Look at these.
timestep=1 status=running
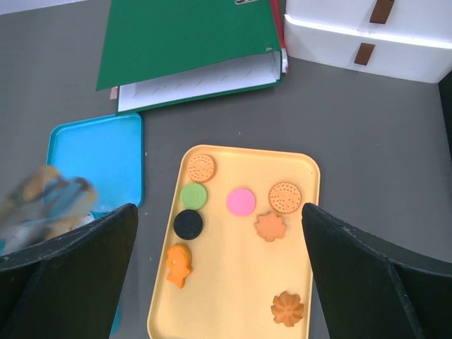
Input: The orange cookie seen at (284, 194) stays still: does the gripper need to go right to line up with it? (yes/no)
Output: Yes
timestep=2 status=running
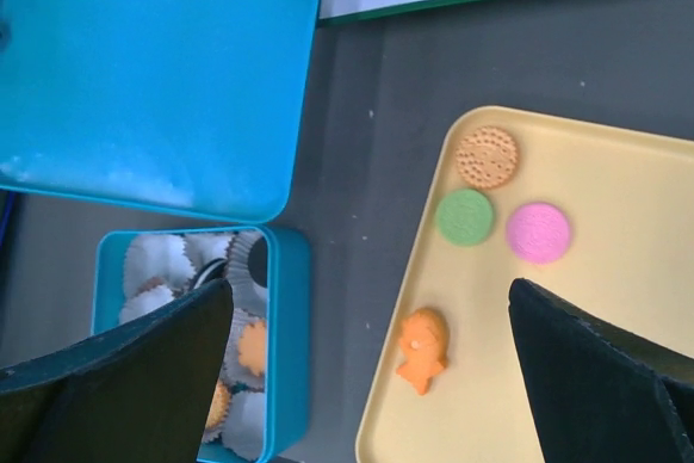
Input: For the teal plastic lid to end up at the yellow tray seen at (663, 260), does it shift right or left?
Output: Right
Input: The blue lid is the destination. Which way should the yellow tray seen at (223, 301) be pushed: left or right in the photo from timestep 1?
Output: Left
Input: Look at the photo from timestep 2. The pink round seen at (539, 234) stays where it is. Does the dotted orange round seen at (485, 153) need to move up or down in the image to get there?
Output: Down
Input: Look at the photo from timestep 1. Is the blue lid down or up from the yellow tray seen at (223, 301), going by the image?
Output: Up
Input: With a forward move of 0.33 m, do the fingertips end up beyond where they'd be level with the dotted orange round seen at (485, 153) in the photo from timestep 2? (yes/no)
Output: Yes
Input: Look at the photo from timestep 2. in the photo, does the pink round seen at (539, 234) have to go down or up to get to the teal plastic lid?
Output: Up
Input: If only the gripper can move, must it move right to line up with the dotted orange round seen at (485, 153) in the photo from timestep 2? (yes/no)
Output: Yes
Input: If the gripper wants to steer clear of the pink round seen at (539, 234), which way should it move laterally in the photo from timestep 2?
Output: Left
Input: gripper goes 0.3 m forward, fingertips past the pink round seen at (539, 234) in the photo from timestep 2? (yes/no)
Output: Yes
